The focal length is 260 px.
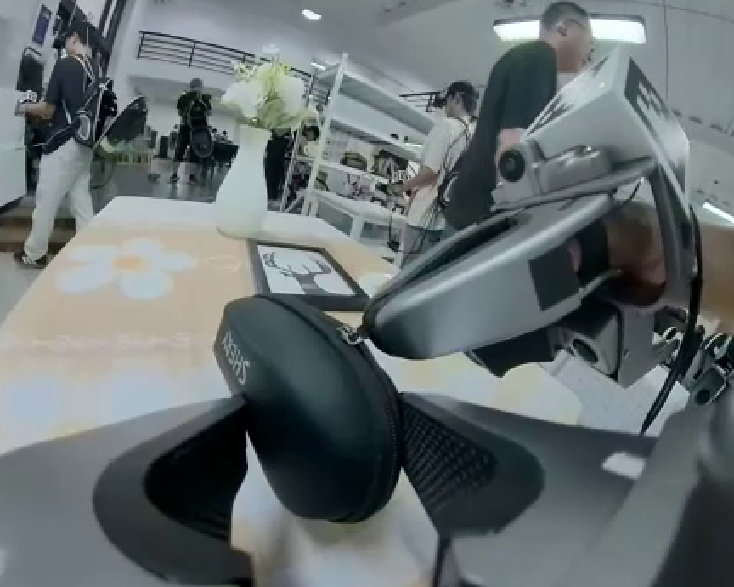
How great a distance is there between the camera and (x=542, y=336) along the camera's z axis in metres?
0.142

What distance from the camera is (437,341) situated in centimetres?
9.1

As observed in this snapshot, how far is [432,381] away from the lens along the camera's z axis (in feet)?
0.842

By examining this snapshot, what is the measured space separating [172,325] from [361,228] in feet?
5.201

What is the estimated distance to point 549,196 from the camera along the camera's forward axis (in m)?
0.111

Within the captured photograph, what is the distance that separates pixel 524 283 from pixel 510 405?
238 mm

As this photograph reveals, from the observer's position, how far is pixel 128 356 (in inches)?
5.67

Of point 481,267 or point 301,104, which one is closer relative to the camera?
point 481,267

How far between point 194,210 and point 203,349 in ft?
1.571

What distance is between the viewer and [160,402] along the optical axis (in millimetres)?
131

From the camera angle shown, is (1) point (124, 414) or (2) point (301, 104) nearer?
(1) point (124, 414)

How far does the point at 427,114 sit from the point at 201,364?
3154mm

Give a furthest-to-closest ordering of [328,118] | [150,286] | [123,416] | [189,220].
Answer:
[328,118] → [189,220] → [150,286] → [123,416]

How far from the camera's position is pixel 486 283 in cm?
8.4

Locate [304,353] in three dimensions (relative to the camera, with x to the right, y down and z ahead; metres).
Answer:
(-0.024, 0.024, 0.100)

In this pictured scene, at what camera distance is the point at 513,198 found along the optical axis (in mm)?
137

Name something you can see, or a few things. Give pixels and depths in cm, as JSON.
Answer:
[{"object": "case", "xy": [313, 398], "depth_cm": 9.4}]

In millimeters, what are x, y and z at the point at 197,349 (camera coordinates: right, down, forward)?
(-138, 49, 183)
